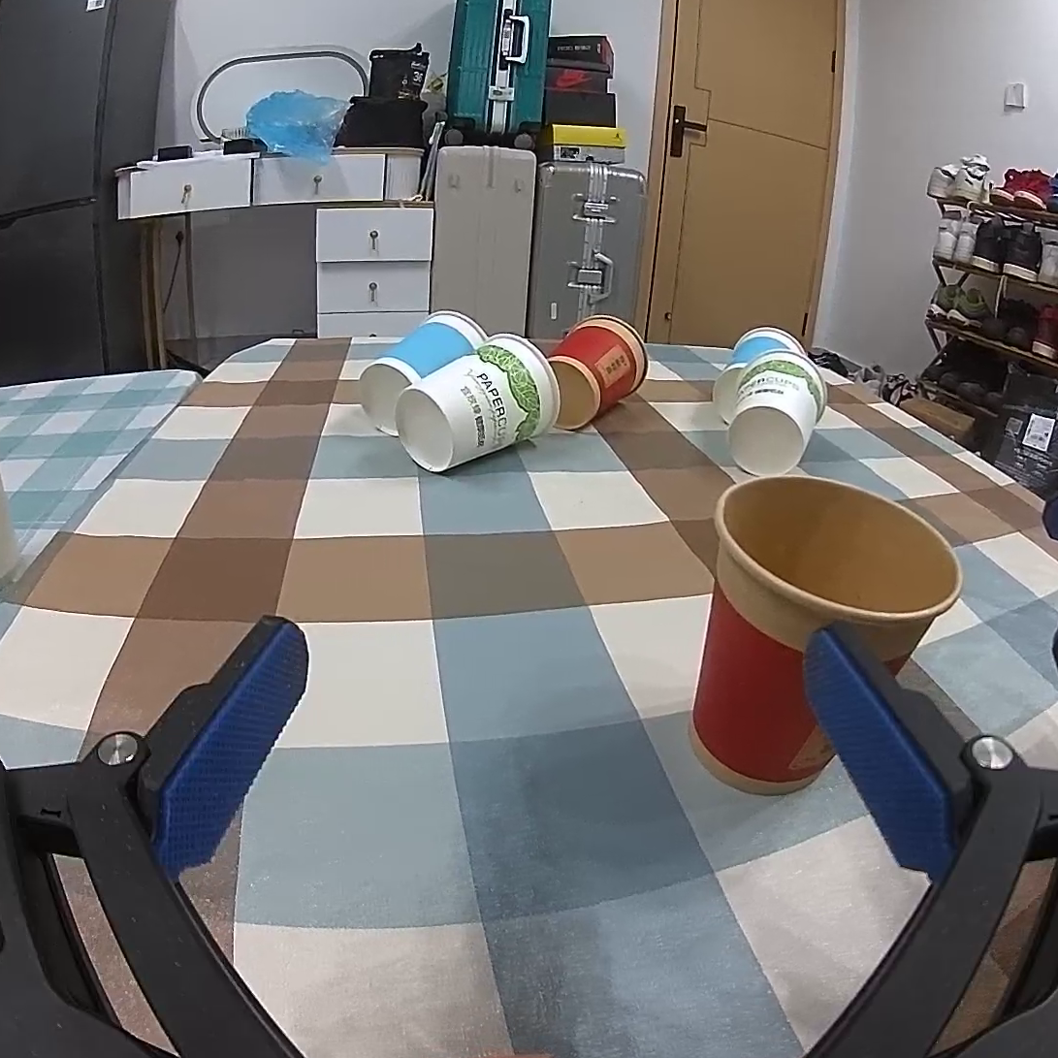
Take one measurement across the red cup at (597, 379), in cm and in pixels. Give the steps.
True size ~ 6.2 cm
Endpoints: (566, 336), (615, 404)
Apparent size = sqrt((615 - 566)**2 + (404 - 336)**2) = 84 px
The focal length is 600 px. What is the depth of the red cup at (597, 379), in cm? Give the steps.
Distance from the camera = focal length * true size / apparent size = 600 * 6.2 / 84 = 44.3 cm
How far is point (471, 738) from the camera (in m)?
0.179
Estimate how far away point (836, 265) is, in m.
2.586
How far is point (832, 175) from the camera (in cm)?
244.5
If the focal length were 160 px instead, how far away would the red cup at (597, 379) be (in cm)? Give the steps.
Distance from the camera = focal length * true size / apparent size = 160 * 6.2 / 84 = 11.8 cm
